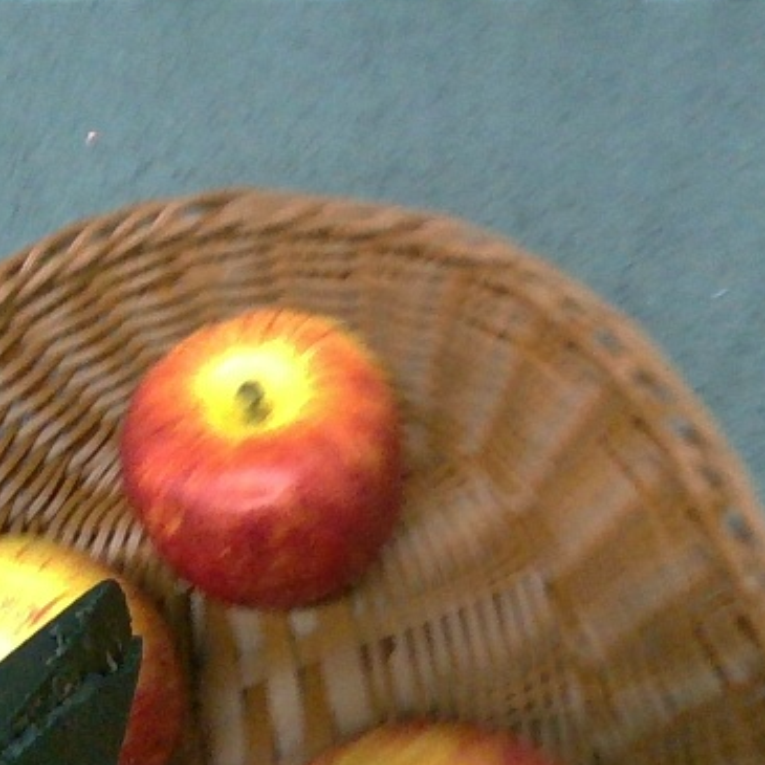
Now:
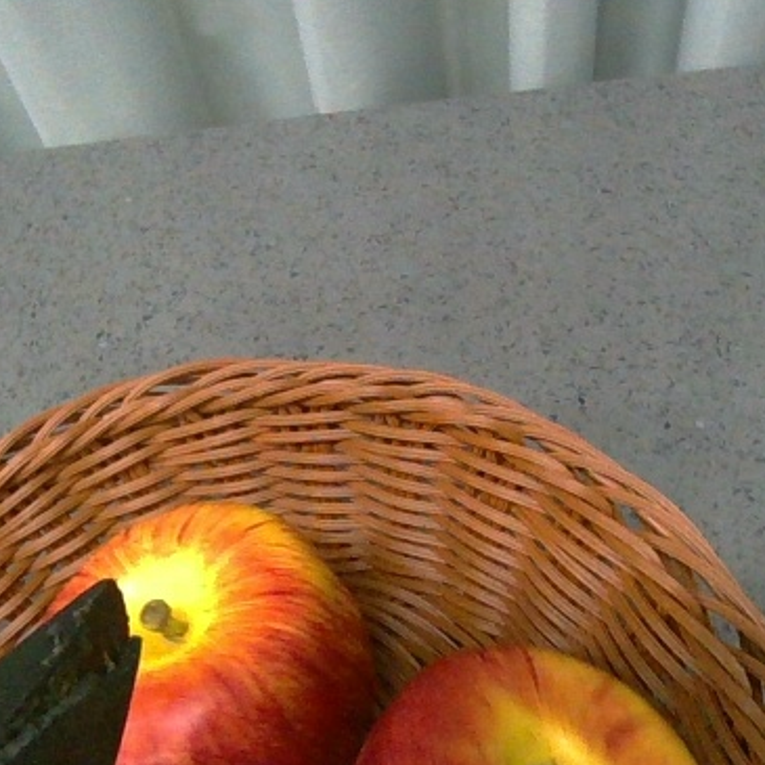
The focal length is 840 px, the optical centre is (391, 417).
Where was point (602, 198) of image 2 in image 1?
[574, 101]
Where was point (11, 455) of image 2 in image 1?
[49, 257]
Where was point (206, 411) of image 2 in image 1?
[233, 234]
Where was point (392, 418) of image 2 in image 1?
[403, 251]
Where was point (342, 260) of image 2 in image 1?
[332, 133]
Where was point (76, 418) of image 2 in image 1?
[111, 229]
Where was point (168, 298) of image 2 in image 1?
[163, 153]
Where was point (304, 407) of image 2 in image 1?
[323, 236]
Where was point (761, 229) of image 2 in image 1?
[712, 143]
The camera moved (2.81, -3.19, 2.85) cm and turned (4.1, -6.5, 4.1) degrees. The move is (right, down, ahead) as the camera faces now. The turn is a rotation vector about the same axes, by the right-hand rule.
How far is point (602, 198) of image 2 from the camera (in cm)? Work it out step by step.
Match in image 1: (574, 101)
Lens distortion: small
Corrected for the turn = (574, 101) rotated by (-4.1, 6.5, -4.1) degrees = (649, 144)
Shift in y = 144 − 198 = -54 px
Pixels from centre = 144 − 417 = -273 px
Depth = (focal length × move down − pixels from centre × move ahead) ÷ shift = (840 × (-3.19) − (-273) × 2.85) ÷ (-54) = (-2679.6 − (-778.05)) ÷ (-54) = -1901.55 ÷ (-54) = 35.2 cm
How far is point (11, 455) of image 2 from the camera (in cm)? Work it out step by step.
Match in image 1: (49, 257)
Lens distortion: small
Corrected for the turn = (49, 257) rotated by (-4.1, 6.5, -4.1) degrees = (150, 344)
Shift in x = 150 − 11 = 139 px
Pixels from centre = 150 − 391 = -241 px
Depth = (focal length × move right − pixels from centre × move ahead) ÷ shift = (840 × 2.81 − (-241) × 2.85) ÷ 139 = (2360.4 − (-686.85)) ÷ 139 = 3047.25 ÷ 139 = 21.9 cm
